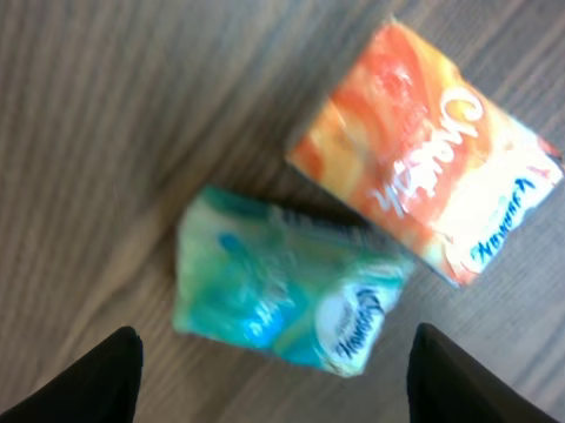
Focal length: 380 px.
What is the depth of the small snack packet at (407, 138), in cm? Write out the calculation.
True size ~ 7.1 cm
Edges: (337, 87), (520, 221)
Apparent size = sqrt((520 - 337)**2 + (221 - 87)**2) = 227 px
Distance from the camera = focal length * true size / apparent size = 380 * 7.1 / 227 = 11.9 cm
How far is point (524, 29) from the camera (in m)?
0.125
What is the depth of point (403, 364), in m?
0.168
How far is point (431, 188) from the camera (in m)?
0.117
